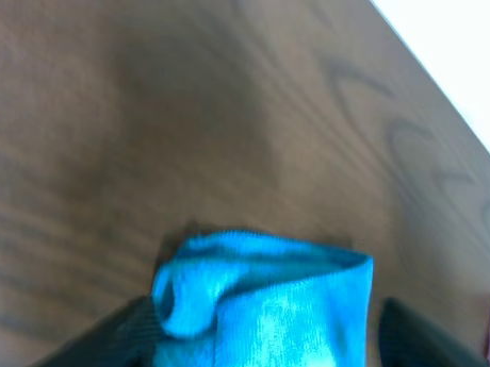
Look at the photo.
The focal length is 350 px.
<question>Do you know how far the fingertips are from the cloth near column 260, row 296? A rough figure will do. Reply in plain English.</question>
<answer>It measures 9cm.</answer>
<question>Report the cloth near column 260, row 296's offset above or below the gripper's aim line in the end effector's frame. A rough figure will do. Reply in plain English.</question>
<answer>It's 6cm down.</answer>
